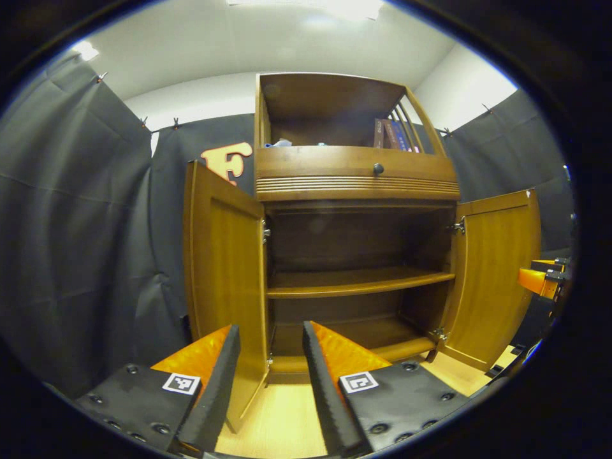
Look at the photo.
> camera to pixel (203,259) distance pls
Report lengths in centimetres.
Approx. 7.7 centimeters
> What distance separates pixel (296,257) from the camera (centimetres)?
Approx. 34.4 centimeters
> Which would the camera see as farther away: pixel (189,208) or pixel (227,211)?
Pixel (227,211)
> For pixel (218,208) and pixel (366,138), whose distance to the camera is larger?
Pixel (366,138)
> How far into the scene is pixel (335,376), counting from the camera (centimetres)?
Approx. 6.5 centimeters
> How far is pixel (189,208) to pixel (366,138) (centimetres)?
Approx. 38.6 centimeters
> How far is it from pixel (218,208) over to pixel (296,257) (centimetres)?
Approx. 26.0 centimeters
